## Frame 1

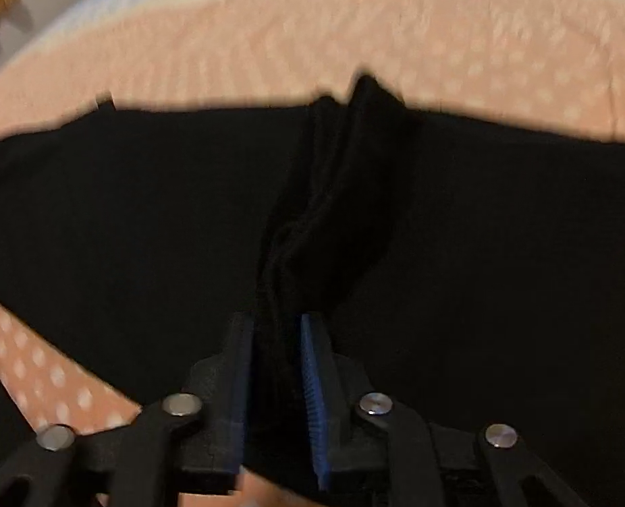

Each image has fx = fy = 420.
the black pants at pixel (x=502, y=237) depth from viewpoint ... 14.0 centimetres
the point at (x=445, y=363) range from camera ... 12.5 centimetres
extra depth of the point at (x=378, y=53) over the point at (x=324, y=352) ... 13.1 centimetres
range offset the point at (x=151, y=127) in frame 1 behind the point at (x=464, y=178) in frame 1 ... 7.4 centimetres
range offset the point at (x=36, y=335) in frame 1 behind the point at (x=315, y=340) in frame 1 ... 9.0 centimetres
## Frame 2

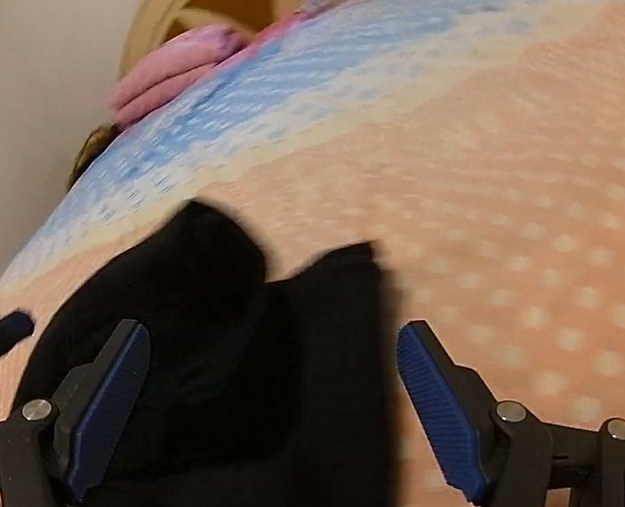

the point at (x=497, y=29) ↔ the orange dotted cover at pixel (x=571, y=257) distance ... 40.4 centimetres
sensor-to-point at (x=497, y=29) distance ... 42.8 centimetres
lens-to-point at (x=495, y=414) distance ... 7.6 centimetres
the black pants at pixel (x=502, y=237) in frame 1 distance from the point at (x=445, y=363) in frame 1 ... 5.0 centimetres
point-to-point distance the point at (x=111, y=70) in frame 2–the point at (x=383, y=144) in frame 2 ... 211.4 centimetres
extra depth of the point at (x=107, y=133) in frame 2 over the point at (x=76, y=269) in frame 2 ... 129.9 centimetres
